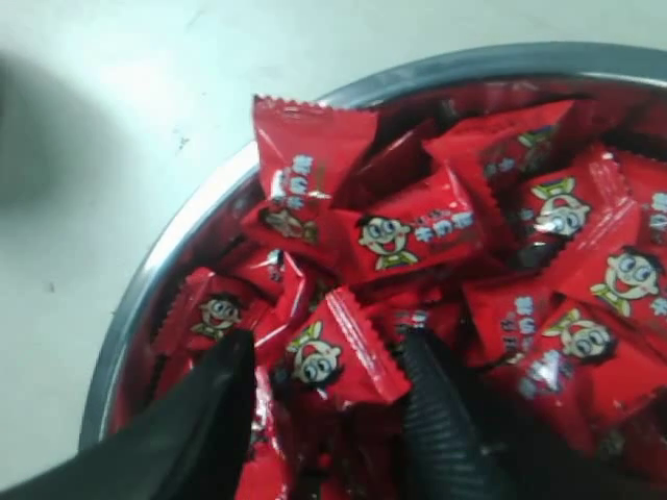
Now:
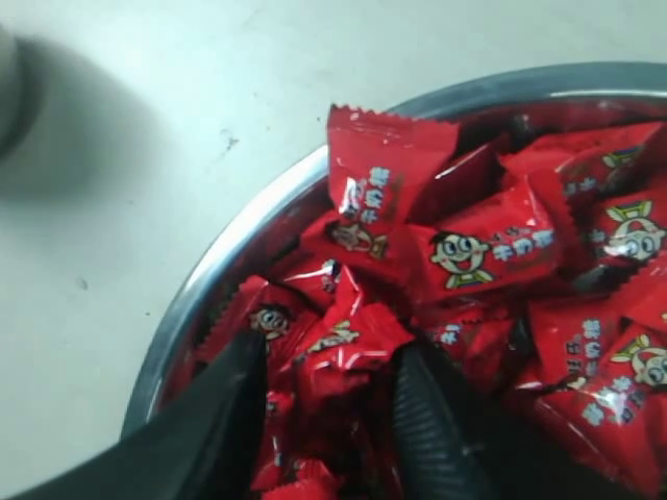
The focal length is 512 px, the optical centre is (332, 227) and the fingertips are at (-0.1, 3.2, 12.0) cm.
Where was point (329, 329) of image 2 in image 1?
[282, 317]
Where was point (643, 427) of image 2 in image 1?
[573, 398]
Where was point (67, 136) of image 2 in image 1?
[30, 146]
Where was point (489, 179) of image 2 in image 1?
[422, 164]
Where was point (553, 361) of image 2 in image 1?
[490, 339]
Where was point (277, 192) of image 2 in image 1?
[217, 185]
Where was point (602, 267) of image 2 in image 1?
[532, 244]
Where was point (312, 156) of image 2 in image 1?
[247, 149]
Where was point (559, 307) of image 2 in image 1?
[491, 286]
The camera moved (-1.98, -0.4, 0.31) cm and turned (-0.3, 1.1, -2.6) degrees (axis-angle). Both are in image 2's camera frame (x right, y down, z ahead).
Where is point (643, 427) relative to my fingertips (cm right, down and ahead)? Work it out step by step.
Match in image 1: (573, 398)
Lens distortion: small
Without the rotation = (573, 398) rotated by (0.3, -1.1, 2.6) degrees = (553, 404)
Shift in x = 553 - 643 = -90 px
Pixels from centre = 553 - 332 = 221 px
Depth = (focal length * move right - pixels from centre * move ahead) / shift = (512 * (-1.98) - 221 * 0.31) / (-90) = (-1013.76 - 68.51) / (-90) = -1082.27 / (-90) = 12.0 cm
Right of the camera = (x - centre x) * depth / focal length = (643 - 332) * 12.0 / 512 = 7.3 cm
Down from the camera = (y - centre y) * depth / focal length = (427 - 227) * 12.0 / 512 = 4.7 cm
From the fingertips = (right, down, depth) - fingertips = (7.3, 4.7, 12.0) - (-0.1, 3.2, 12.0) = (7.4, 1.5, 0.0) cm
Between the fingers? no
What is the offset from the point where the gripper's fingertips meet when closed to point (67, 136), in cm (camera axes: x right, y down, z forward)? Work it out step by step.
Match in image 1: (30, 146)
Lens distortion: small
Without the rotation = (30, 146) rotated by (0.3, -1.1, 2.6) degrees = (20, 128)
Shift in x = 20 - 67 = -47 px
Pixels from centre = 20 - 332 = -312 px
Depth = (focal length * move right - pixels from centre * move ahead) / shift = (512 * (-1.98) - (-312) * 0.31) / (-47) = (-1013.76 - (-96.72)) / (-47) = -917.04 / (-47) = 19.5 cm
Right of the camera = (x - centre x) * depth / focal length = (67 - 332) * 19.5 / 512 = -10.1 cm
Down from the camera = (y - centre y) * depth / focal length = (136 - 227) * 19.5 / 512 = -3.5 cm
From the fingertips = (right, down, depth) - fingertips = (-10.1, -3.5, 19.5) - (-0.1, 3.2, 12.0) = (-10.0, -6.7, 7.5) cm
Between the fingers? no
